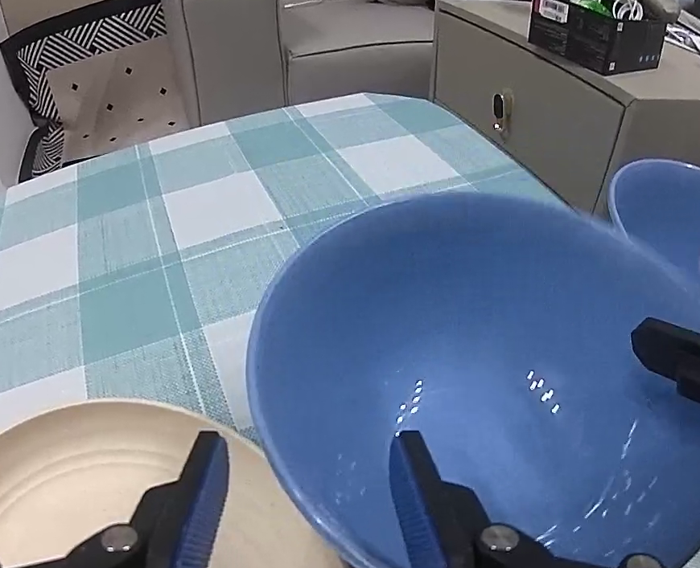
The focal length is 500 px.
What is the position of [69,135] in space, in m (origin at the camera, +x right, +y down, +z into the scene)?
(-0.956, -0.535, 1.460)

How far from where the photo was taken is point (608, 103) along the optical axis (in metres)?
0.49

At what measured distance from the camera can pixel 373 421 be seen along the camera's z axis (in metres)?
0.18

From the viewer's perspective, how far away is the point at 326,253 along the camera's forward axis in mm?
179

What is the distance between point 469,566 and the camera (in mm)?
71

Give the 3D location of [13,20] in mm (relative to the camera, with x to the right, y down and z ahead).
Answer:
(-1048, -879, 1144)

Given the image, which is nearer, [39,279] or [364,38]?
[39,279]

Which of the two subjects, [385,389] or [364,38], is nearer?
[385,389]

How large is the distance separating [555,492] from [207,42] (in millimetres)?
897

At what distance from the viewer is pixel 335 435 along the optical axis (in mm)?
161

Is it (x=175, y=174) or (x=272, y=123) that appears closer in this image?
(x=175, y=174)

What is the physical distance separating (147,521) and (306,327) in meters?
0.10

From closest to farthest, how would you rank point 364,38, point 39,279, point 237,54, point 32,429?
1. point 32,429
2. point 39,279
3. point 237,54
4. point 364,38

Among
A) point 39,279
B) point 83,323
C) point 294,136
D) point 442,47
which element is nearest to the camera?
point 83,323

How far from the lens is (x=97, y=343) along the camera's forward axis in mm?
265

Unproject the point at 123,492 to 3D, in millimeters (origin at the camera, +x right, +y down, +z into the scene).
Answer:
(-100, 92, 189)

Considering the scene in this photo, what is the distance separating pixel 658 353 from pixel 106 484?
23.0cm

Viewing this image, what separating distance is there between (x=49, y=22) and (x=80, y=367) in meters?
1.50

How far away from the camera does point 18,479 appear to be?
7.00 inches

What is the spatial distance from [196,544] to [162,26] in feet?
5.51

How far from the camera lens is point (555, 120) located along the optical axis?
1.928 ft

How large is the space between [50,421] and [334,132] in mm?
350

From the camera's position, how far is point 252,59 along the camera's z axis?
2.863ft
